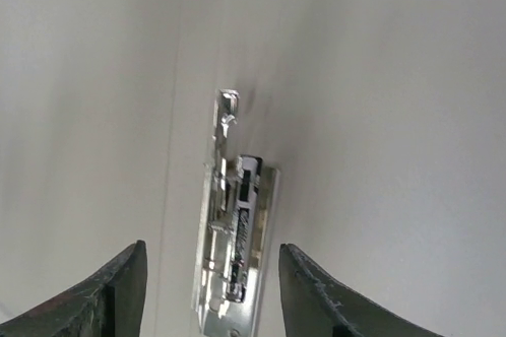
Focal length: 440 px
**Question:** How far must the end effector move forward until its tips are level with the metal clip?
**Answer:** 2.5 inches

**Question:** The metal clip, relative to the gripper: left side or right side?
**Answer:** Right

